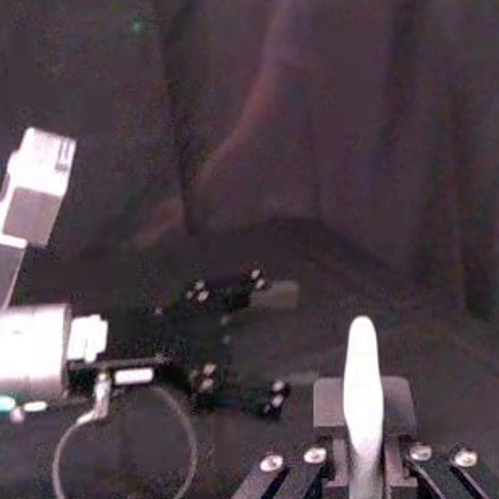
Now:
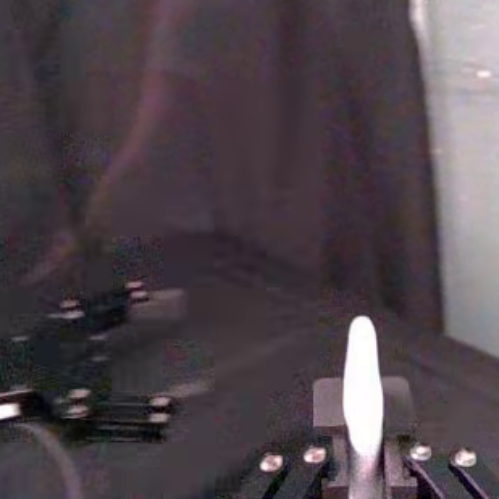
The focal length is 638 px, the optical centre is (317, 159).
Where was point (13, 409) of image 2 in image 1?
[150, 374]
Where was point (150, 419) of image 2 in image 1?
[272, 402]
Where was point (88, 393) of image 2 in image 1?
[215, 369]
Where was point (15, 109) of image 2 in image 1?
[143, 88]
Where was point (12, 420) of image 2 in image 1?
[149, 384]
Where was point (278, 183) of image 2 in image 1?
[376, 179]
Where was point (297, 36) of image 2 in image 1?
[410, 38]
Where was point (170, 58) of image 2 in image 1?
[286, 51]
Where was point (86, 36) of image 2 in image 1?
[212, 24]
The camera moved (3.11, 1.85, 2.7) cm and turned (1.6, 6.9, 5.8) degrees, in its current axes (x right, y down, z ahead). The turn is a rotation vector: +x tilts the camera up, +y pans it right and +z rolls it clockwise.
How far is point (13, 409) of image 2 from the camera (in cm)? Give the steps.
Match in image 1: (150, 374)
Lens distortion: small
With the camera's turn undone = (150, 374) rotated by (-1.6, -6.9, -5.8) degrees = (88, 423)
Parallax in x = 88 - 13 = 75 px
Pixels from centre = 88 - 317 = -229 px
Depth = (focal length * move right - pixels from centre * move ahead) / parallax = (638 * 3.11 - (-229) * 2.7) / 75 = (1984.18 - (-618.3)) / 75 = 2602.48 / 75 = 34.7 cm
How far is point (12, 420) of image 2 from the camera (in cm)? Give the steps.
Match in image 1: (149, 384)
Lens distortion: small
With the camera's turn undone = (149, 384) rotated by (-1.6, -6.9, -5.8) degrees = (88, 434)
Parallax in x = 88 - 12 = 76 px
Pixels from centre = 88 - 317 = -229 px
Depth = (focal length * move right - pixels from centre * move ahead) / parallax = (638 * 3.11 - (-229) * 2.7) / 76 = (1984.18 - (-618.3)) / 76 = 2602.48 / 76 = 34.2 cm
